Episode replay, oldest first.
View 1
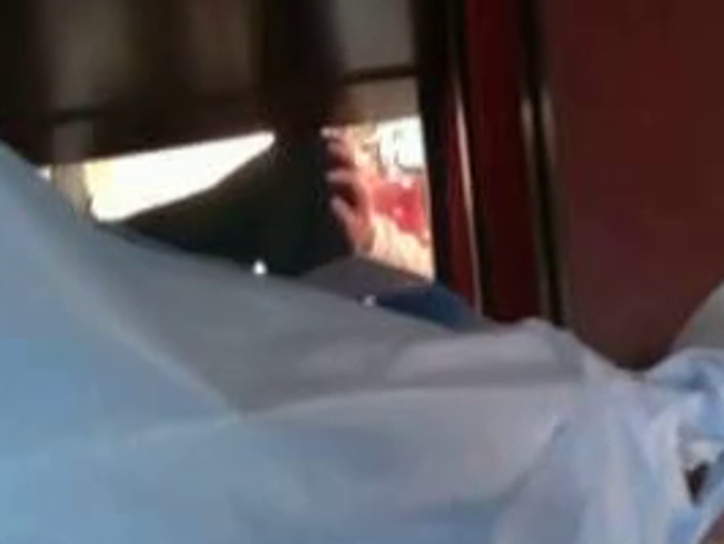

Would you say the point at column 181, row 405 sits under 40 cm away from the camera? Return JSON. {"answer": true}
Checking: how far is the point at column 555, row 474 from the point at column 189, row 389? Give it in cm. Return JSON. {"answer_cm": 10.4}
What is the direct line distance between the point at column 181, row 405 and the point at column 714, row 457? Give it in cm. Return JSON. {"answer_cm": 16.8}
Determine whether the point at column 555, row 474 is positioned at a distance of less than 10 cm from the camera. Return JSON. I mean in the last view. {"answer": false}
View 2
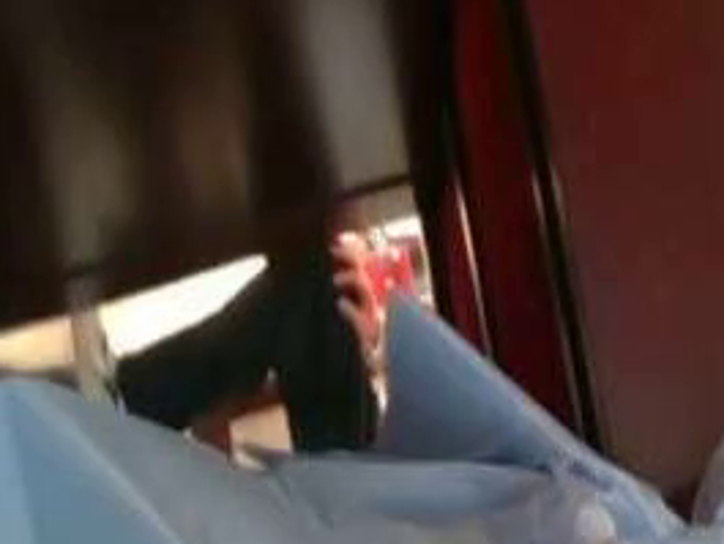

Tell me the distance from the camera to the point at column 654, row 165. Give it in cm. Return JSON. {"answer_cm": 38.6}
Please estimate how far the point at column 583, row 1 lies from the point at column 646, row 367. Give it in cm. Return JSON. {"answer_cm": 12.9}
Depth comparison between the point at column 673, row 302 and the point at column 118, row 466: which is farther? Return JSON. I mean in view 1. {"answer": "point at column 673, row 302"}
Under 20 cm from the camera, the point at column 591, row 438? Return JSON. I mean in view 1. {"answer": false}
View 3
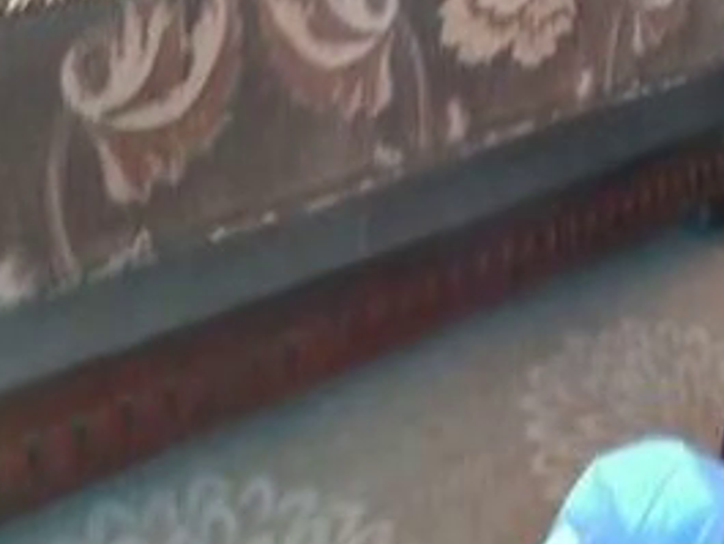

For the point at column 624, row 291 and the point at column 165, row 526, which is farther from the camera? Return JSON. {"answer": "point at column 624, row 291"}
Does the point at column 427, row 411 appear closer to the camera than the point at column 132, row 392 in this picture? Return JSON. {"answer": false}
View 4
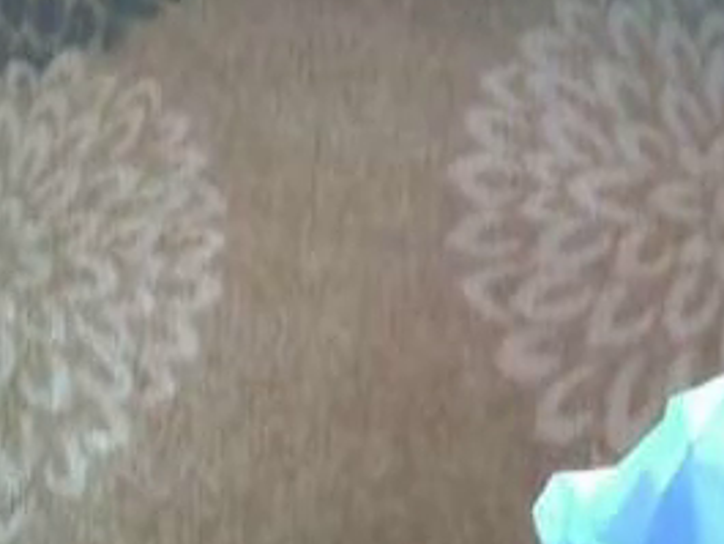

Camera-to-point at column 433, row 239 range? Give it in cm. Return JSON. {"answer_cm": 67.7}
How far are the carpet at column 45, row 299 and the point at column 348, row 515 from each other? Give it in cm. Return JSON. {"answer_cm": 25.4}
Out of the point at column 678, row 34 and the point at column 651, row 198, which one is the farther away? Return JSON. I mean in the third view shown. {"answer": "point at column 651, row 198"}
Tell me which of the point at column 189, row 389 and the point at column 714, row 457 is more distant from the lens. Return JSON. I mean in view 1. {"answer": "point at column 714, row 457"}
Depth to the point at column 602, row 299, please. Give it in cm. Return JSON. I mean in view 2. {"answer_cm": 37.8}
